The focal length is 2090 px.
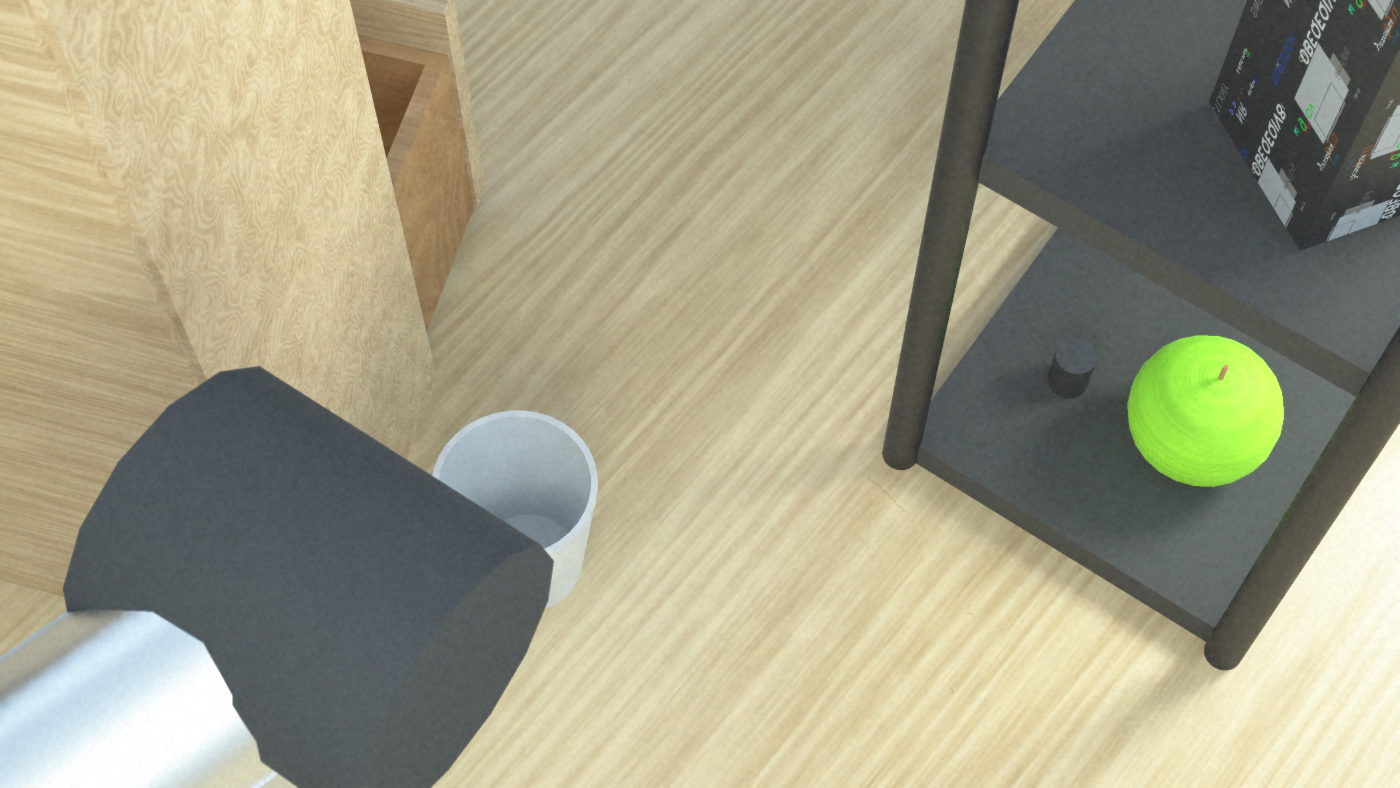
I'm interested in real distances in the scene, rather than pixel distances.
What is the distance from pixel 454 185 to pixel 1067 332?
305 mm

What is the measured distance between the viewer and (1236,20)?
79.7 centimetres

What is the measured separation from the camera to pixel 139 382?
0.72 m

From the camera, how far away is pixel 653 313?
1.04 meters

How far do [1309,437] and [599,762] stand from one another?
36.7 centimetres

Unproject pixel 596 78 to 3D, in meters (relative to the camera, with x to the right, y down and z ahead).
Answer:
(-0.055, -0.167, 1.104)

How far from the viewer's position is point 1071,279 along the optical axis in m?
1.03

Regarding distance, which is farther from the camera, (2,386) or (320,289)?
(320,289)

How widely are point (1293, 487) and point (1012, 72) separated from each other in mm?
275

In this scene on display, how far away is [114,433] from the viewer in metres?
0.77

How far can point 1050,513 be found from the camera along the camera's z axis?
969 mm

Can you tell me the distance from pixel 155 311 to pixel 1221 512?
20.54 inches

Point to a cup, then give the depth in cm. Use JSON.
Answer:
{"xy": [528, 483], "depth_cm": 96.1}

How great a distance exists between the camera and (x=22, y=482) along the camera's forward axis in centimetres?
84.3

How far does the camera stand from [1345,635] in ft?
3.15

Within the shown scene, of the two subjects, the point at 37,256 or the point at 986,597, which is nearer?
the point at 37,256

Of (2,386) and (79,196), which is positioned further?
(2,386)

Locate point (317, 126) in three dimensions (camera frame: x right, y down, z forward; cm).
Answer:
(-13.9, -9.7, 75.8)
